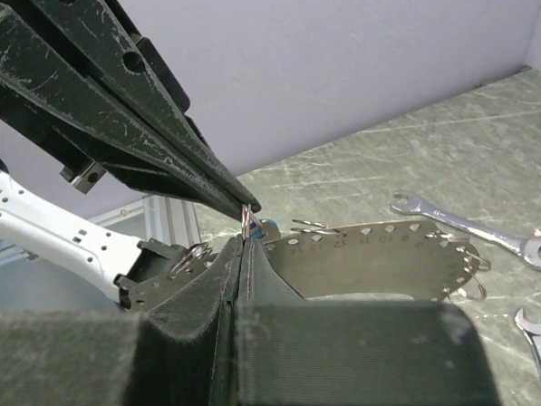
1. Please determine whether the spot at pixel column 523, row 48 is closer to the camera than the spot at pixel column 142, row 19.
Nope.
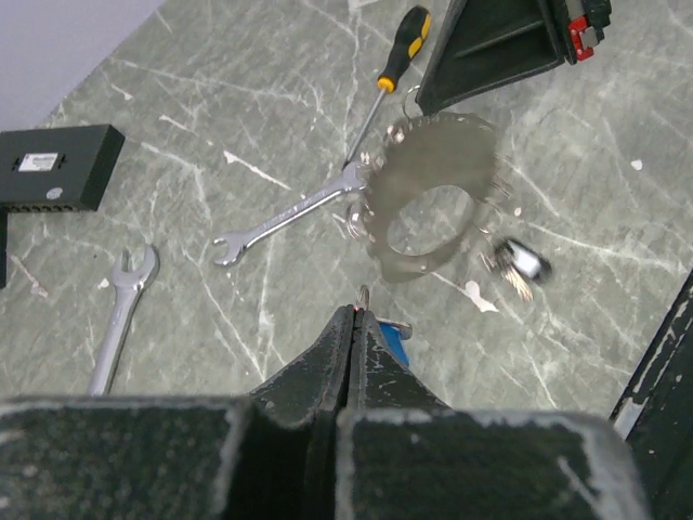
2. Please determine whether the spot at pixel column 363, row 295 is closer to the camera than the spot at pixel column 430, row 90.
Nope.
